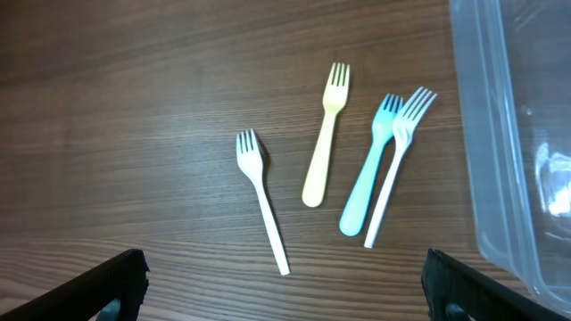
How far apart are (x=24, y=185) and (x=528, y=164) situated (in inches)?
24.45

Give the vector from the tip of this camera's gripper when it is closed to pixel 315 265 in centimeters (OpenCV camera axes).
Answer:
(3.2, 7.7, 21.1)

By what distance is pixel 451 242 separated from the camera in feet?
0.926

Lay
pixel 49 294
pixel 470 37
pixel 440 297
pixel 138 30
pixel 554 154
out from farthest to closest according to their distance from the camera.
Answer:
pixel 138 30 → pixel 470 37 → pixel 554 154 → pixel 440 297 → pixel 49 294

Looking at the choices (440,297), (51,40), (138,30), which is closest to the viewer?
(440,297)

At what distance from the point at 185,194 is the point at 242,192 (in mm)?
73

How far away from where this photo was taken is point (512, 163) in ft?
0.922

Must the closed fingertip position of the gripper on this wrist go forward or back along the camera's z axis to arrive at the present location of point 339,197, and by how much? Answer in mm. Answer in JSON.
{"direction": "forward", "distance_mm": 217}

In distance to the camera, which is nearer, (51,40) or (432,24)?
(432,24)

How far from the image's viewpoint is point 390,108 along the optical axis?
1.014ft

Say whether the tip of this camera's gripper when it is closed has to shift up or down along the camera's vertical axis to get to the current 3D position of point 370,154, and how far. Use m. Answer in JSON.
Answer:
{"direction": "up", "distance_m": 0.040}

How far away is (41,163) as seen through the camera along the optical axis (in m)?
0.406

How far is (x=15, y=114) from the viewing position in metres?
0.431

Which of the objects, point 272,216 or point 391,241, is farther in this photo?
point 272,216

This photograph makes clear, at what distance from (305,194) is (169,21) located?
0.303 m

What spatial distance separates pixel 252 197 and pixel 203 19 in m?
0.247

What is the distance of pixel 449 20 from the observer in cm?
31.6

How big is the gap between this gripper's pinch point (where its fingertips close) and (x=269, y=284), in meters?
0.241

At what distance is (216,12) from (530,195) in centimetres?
41.3

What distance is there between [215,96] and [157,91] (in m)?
0.085

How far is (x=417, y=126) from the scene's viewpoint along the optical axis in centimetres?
30.6

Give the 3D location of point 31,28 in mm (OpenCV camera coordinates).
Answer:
(-399, -207, 450)

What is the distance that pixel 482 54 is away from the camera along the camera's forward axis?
30.2 centimetres

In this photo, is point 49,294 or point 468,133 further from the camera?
point 468,133

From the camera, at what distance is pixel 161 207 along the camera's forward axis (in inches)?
14.00

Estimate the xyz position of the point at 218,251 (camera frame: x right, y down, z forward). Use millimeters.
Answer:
(-78, 104, 331)

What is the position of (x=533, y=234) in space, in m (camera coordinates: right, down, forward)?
(0.233, 0.069, 0.269)
